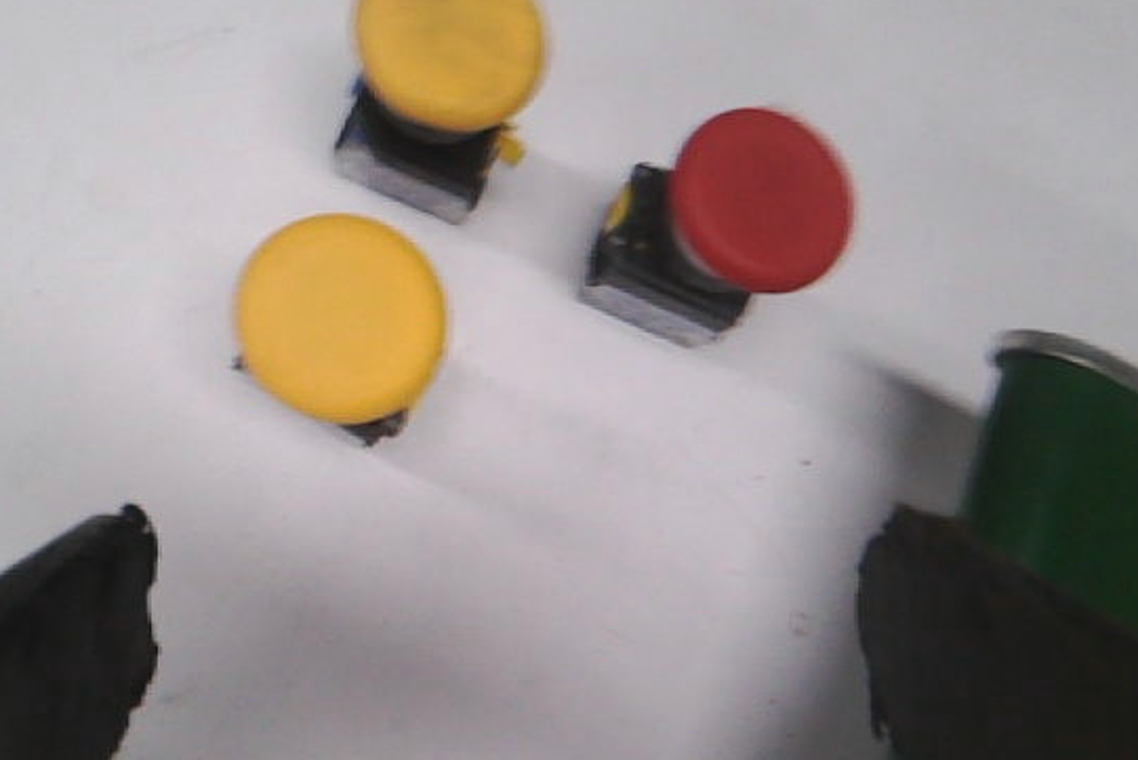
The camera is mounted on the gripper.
Scanning the image left to right, which of the yellow button @ column 341, row 308 or the red button @ column 758, row 188 would the arm reach last?
The red button
If the red button @ column 758, row 188 is going to bump into the yellow button @ column 341, row 308 by moving sideways, it has to move which way in the picture, right or left?
Left
